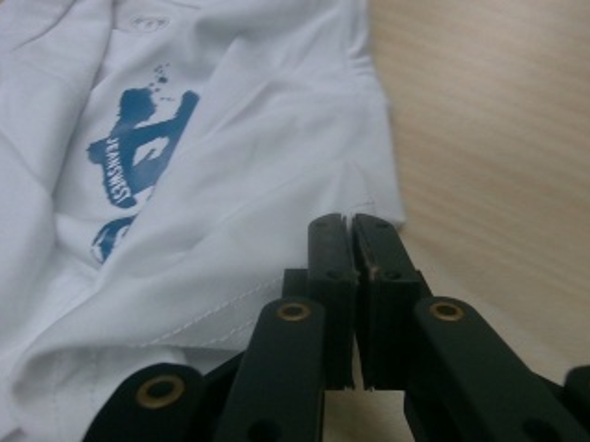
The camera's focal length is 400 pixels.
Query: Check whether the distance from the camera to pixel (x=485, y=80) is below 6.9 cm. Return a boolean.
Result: false
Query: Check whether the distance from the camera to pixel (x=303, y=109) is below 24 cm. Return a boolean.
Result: true
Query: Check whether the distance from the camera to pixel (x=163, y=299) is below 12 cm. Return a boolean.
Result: true
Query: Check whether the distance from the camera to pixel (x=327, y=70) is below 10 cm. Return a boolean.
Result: false
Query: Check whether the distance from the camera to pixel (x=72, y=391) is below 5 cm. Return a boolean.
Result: false
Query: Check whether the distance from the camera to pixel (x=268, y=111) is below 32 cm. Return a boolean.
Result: true
